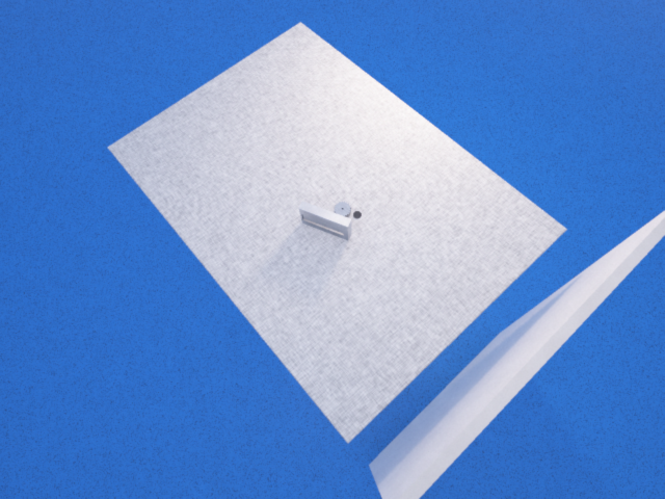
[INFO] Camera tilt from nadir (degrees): 24°
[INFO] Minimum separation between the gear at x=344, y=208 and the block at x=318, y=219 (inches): 1 inch
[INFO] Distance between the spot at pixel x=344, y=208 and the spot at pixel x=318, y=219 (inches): 4 inches
